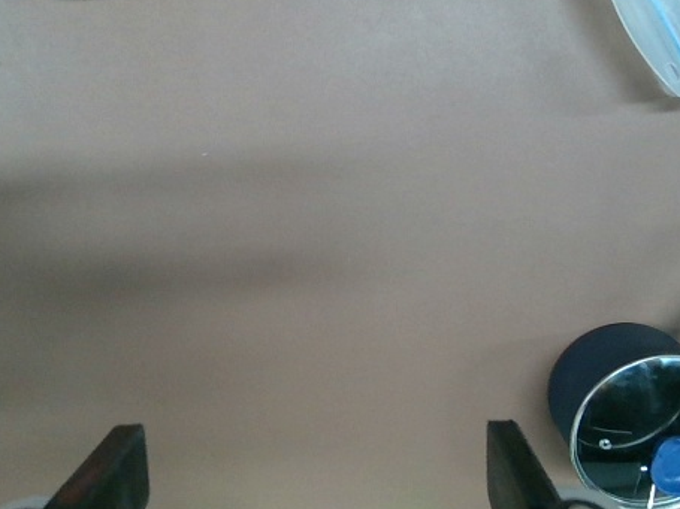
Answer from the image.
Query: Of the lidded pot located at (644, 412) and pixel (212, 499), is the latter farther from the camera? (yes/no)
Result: Yes.
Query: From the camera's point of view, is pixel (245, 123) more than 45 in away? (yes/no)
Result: No.
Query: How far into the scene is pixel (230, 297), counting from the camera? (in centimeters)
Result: 62.1 cm.
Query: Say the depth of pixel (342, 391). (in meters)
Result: 0.652 m.
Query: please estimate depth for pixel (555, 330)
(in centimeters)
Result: 62.5 cm.
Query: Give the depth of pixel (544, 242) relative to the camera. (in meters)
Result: 0.595 m.
